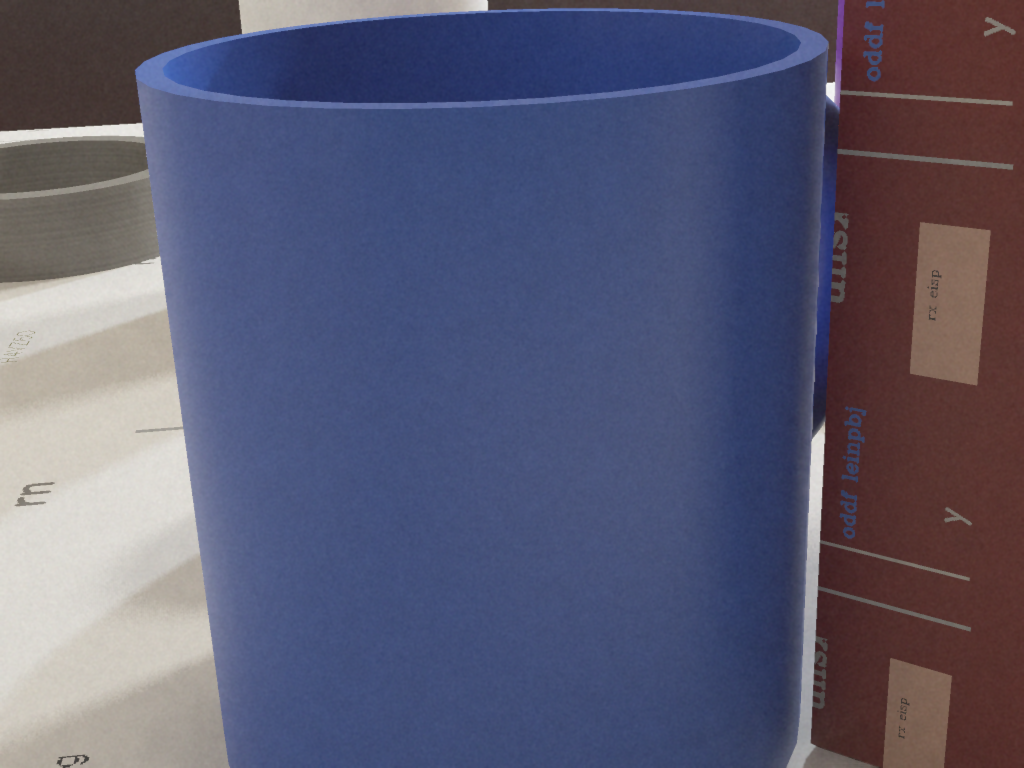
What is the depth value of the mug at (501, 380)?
13.6 cm
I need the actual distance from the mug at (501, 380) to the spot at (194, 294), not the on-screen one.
3.6 cm
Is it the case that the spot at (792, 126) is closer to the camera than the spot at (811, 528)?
yes
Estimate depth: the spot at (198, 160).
14.0 cm
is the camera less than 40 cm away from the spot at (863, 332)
yes
